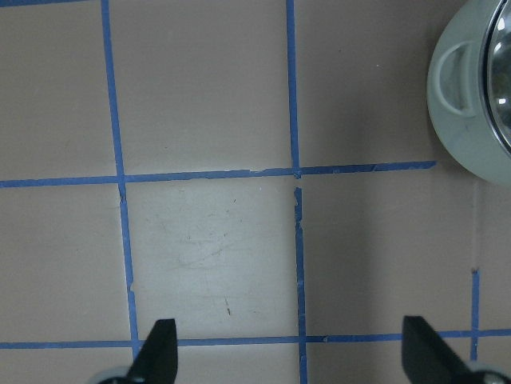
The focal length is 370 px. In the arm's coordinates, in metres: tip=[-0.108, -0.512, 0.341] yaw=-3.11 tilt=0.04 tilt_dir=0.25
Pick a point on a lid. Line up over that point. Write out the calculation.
Lid: pixel (499, 47)
Going straight down, the gripper lands at: (276, 206)
Gap right in the picture ≈ 0.217 m
Gap up in the picture ≈ 0.172 m
Picture right, in the arm's axes = (cos(yaw), sin(yaw)) = (cos(-3.11), sin(-3.11)) = (-1.000, -0.032)
Picture up, in the arm's axes = (-sin(yaw), cos(yaw)) = (0.032, -1.000)
Move = gap right × picture right + gap up × picture up = 0.217 × (-1.000, -0.032) + 0.172 × (0.032, -1.000) = (-0.211, -0.179) m
Goal = tip + move = (-0.108, -0.512) + (-0.211, -0.179) = (-0.319, -0.691) m
Distance to move = √((-0.211)² + (-0.179)²) = 0.277 m
Lined up already (within 0.02 m)? 0.277 ≥ 0.02, so no
